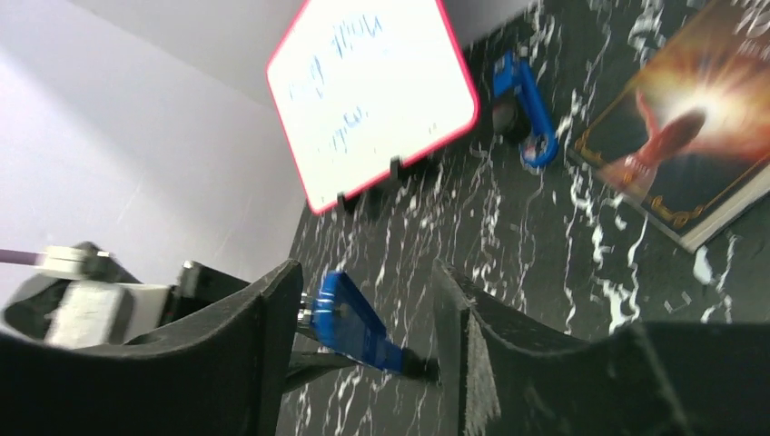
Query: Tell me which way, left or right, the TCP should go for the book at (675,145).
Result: Right.
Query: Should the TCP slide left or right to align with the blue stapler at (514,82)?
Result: Right.
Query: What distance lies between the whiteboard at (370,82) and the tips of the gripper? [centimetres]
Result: 43.5 cm.
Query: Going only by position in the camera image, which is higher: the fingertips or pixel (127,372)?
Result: The fingertips.
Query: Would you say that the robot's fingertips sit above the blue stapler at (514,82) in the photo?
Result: No.
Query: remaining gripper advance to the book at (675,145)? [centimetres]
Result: 13.9 cm.
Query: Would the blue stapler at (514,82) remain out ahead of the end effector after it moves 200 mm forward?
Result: Yes.
